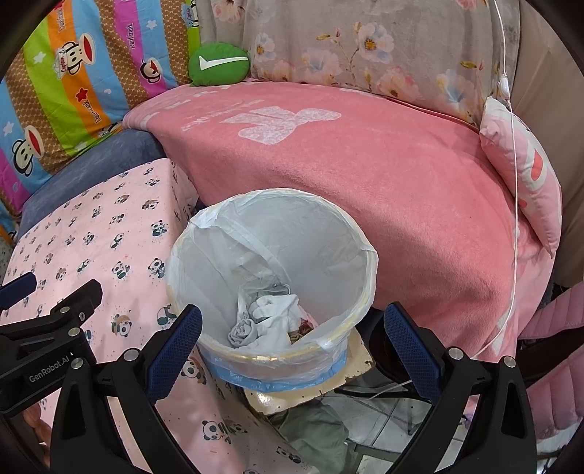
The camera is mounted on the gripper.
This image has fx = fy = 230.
the bin at <272, 277> further than 80 centimeters from cam
Return a boolean. false
In this picture, how far from the camera is the spot at <348, 399> (cm)? 71.9 centimeters
Say whether the spot at <371, 82> is located less than 100 centimeters from the camera that shot this. Return a boolean. true
What distance separates the spot at <123, 275> from the camera (cm)? 24.4 centimeters
How far is the spot at <360, 92> located from the spot at <123, 275> (cm)? 96.3 centimeters
Estimate the depth separation of the spot at <360, 92> relative to the spot at <442, 332>. Answer in cm. 45.2 centimeters
how far the bin at <272, 277> from the spot at <203, 121>
Answer in cm. 44.4 centimeters
